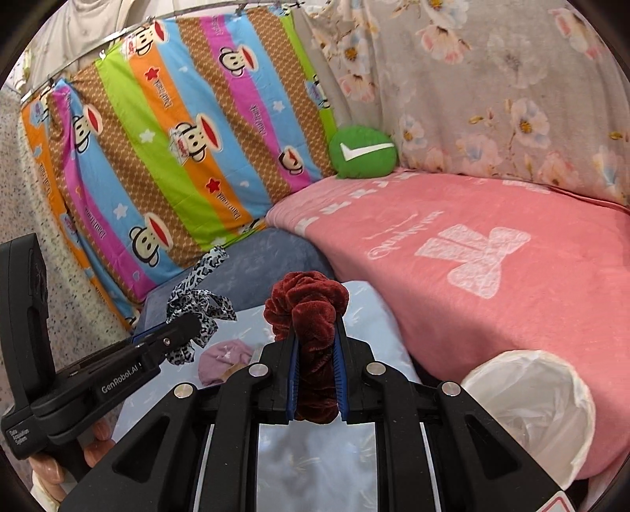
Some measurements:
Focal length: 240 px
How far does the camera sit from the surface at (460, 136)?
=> Estimated at 75.1 centimeters.
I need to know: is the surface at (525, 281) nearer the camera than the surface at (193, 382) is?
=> yes
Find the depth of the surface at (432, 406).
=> Maybe 6.3 centimeters.
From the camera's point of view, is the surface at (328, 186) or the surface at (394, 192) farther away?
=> The surface at (328, 186), by depth.
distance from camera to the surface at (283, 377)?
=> Around 7.5 centimeters.
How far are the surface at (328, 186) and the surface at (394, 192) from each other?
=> Looks like 37.6 centimeters.
